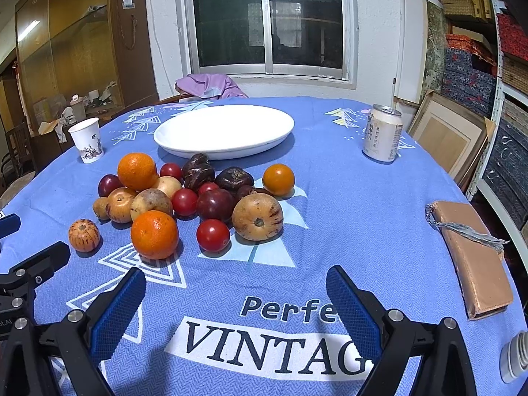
camera-nearest of the can at (384,121) and the paper cup at (84,133): The can.
the red tomato at (212,232) span across: 3.0 cm.
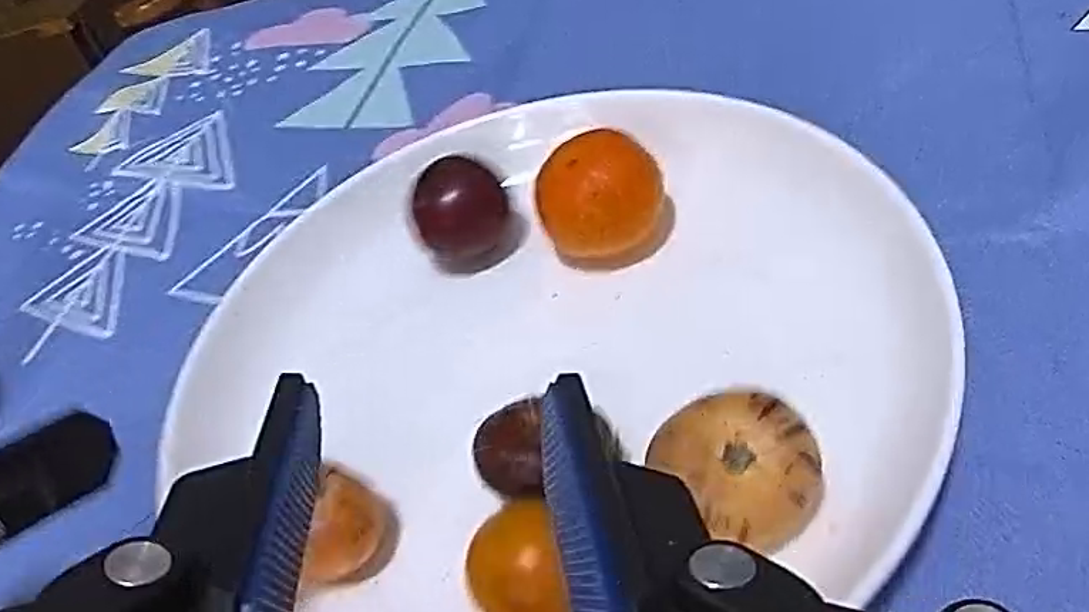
camera-nearest of the white oval plate and the dark fruit at (456,194): The white oval plate.
the dark fruit at (456,194) span across: 4.0 cm.
